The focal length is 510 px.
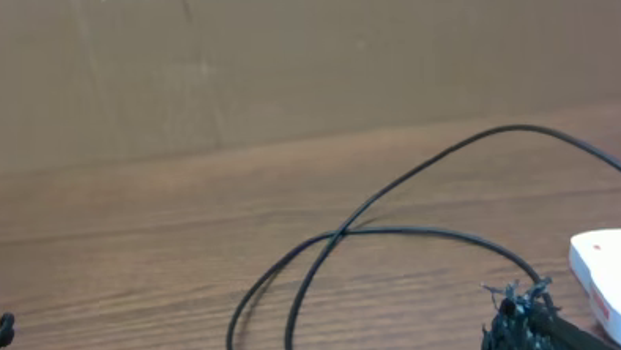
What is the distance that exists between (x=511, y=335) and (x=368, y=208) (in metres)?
0.42

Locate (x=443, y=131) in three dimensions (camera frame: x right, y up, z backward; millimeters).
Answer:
(153, 52, -617)

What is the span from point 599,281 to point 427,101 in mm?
332

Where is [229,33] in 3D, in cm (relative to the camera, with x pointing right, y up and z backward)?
(-9.7, 16.8, -59.3)

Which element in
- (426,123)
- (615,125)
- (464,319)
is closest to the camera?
(464,319)

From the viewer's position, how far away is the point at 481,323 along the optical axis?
0.38m

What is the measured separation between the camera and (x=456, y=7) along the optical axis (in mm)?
569

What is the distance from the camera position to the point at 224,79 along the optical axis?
2.046ft

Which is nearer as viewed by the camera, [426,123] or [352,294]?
[352,294]

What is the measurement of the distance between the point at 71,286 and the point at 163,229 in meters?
0.11

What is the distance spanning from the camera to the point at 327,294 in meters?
0.43

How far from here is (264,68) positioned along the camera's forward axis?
0.61 meters

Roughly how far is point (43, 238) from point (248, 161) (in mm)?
255

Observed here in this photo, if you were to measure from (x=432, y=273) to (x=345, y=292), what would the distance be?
7.0 centimetres

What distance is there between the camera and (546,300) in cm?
37.7

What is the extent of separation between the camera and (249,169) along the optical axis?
2.016 feet

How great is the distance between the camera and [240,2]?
57.3cm

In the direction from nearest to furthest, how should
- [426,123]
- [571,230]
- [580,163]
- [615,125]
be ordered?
[571,230], [580,163], [615,125], [426,123]

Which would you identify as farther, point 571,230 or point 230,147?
point 230,147

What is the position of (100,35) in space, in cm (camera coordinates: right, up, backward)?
(-26.1, 17.3, -59.8)

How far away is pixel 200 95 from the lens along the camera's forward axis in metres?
0.64

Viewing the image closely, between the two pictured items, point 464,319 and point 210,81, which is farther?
point 210,81

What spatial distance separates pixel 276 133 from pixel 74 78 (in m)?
0.27
